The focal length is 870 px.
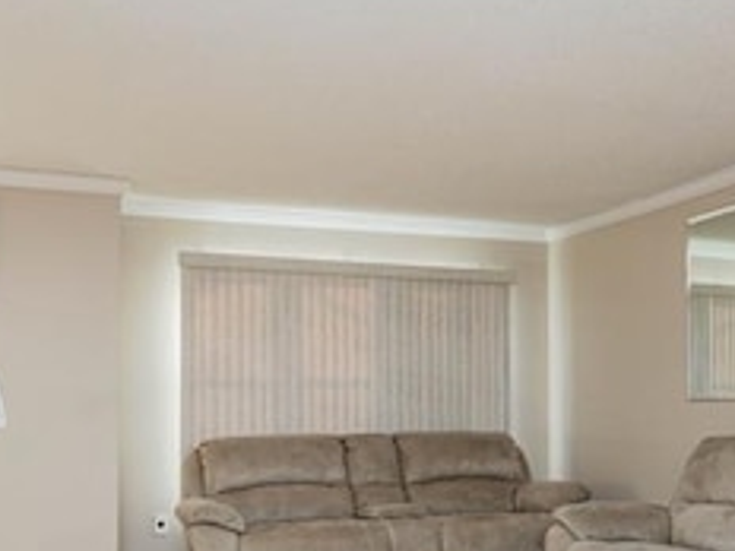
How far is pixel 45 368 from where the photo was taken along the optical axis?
4.92 metres

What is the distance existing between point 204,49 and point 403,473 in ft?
10.3

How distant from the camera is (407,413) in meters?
6.00

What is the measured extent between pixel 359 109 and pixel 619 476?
3.08 meters

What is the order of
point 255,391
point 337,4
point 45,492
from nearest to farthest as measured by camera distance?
point 337,4 < point 45,492 < point 255,391

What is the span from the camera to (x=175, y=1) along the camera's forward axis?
2863 mm

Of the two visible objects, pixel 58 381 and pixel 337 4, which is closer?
pixel 337 4

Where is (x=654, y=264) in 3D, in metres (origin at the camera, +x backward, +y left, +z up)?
(-5.31, -1.77, 0.05)

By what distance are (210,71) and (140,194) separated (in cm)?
221

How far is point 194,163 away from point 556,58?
86.1 inches

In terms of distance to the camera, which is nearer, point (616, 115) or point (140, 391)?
point (616, 115)

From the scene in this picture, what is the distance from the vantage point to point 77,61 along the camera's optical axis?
3.37m

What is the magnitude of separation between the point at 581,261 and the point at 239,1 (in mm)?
3862

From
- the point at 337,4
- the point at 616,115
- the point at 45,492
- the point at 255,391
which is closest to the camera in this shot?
the point at 337,4

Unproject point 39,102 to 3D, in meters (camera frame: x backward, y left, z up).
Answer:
(-3.84, 1.35, 0.69)

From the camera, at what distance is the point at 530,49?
3181 millimetres

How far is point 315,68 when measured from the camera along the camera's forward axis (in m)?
3.39

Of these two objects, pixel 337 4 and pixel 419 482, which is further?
pixel 419 482

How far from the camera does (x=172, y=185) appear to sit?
5231mm

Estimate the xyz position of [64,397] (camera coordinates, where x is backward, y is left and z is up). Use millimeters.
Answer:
(-4935, 1677, -703)

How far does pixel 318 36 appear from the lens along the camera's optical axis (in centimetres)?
310

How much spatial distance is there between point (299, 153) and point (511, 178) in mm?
1250

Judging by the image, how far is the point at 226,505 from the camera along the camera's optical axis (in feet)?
15.4
